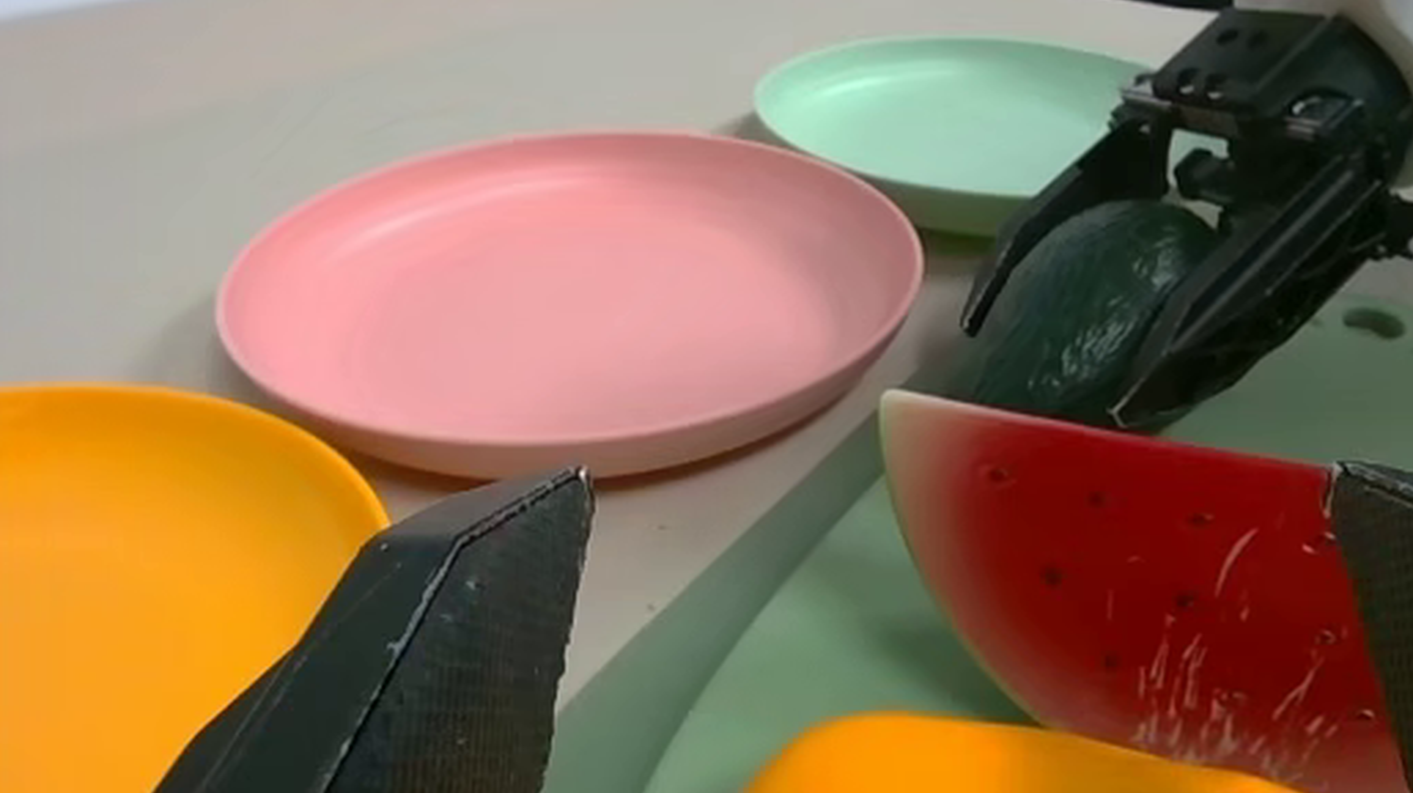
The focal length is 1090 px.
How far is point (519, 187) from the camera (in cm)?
38.5
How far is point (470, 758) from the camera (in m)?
0.073
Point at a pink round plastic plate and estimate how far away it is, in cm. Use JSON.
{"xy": [618, 305], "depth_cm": 32.5}
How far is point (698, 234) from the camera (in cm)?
36.8
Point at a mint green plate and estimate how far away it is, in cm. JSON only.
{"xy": [898, 116], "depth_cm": 47.5}
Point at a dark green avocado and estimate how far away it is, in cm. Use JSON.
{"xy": [1049, 355], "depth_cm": 23.7}
